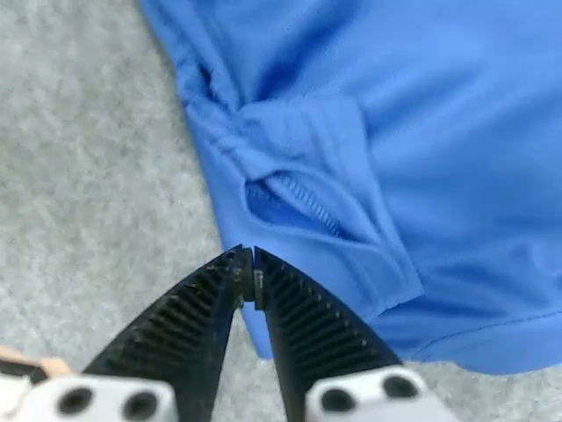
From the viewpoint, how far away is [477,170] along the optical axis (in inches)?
6.43

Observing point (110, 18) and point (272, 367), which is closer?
point (110, 18)

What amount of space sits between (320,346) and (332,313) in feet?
0.04

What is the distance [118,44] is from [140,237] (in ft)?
0.27

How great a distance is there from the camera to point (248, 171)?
0.15m

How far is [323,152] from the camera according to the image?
0.505 ft

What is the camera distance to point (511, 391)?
0.726 ft

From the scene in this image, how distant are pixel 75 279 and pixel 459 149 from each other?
0.18 m

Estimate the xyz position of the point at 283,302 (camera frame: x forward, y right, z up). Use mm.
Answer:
(109, 2, -27)

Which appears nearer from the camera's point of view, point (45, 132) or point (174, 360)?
point (174, 360)

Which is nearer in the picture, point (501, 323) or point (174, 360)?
point (174, 360)

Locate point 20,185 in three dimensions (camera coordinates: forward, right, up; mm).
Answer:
(170, -108, 8)

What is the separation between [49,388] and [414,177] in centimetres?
14.2

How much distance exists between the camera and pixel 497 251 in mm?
173

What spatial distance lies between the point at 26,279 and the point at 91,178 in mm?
65

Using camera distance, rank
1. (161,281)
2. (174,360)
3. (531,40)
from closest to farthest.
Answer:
(174,360)
(531,40)
(161,281)

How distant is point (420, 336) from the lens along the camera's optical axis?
6.92 inches

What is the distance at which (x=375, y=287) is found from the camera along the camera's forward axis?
17.1 cm

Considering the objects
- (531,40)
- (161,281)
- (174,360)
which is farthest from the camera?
(161,281)

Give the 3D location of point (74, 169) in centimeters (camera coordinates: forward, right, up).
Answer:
(16.8, -8.4, 1.5)

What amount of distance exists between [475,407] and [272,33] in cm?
22.5

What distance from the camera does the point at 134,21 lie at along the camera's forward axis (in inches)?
5.72

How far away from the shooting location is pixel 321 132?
15.3 cm
